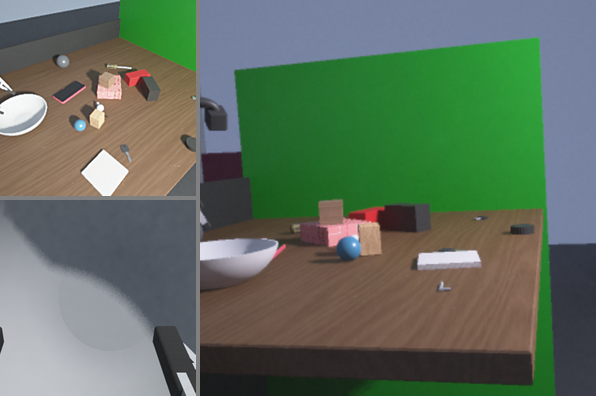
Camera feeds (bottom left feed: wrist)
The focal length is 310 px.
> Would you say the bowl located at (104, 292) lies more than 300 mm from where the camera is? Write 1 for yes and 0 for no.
0
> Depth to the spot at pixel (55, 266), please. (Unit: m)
0.227
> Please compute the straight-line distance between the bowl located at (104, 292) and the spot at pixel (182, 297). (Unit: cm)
5.2
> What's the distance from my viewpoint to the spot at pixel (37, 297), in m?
0.230
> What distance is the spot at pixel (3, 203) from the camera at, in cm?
19.3
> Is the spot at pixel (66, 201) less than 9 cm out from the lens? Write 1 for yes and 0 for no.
0
